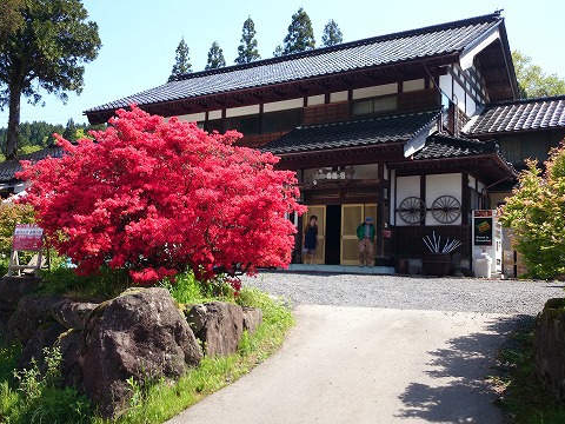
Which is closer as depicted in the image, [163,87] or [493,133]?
[493,133]

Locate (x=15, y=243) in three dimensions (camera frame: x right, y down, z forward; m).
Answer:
(-4.34, 0.51, 8.18)

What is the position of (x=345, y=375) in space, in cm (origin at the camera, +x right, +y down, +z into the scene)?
(70, 183, 585)

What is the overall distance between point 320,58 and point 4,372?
18.2 metres

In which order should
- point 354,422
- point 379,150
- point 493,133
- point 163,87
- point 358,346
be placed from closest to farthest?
point 354,422, point 358,346, point 379,150, point 493,133, point 163,87

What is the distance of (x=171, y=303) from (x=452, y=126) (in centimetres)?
1420

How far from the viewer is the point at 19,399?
18.8 feet

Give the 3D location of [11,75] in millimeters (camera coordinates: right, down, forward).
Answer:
(-14257, -7147, 26414)

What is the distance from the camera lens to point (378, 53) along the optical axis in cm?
1854

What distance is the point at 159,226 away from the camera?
6.10m

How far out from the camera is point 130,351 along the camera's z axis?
525 centimetres

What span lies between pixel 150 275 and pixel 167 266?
59cm

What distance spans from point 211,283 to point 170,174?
1.60 m

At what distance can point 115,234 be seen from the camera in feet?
21.2

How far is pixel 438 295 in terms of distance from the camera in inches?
393

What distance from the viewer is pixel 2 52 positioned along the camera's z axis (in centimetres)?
2495

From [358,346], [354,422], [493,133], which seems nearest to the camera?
[354,422]

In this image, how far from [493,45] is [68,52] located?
20384 millimetres

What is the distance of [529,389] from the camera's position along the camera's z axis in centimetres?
520

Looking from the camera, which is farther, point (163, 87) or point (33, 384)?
point (163, 87)

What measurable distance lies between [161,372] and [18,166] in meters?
21.9

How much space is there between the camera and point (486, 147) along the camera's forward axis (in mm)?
13844

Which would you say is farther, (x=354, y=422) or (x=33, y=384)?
(x=33, y=384)
